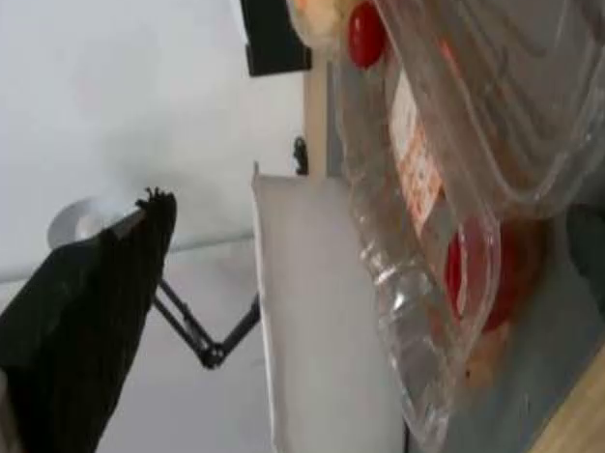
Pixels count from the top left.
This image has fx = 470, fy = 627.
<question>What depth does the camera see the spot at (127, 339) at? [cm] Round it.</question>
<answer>11 centimetres</answer>
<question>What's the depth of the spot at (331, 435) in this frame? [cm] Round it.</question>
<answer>30 centimetres</answer>
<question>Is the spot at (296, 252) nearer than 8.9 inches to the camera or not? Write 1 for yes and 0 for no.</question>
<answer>0</answer>
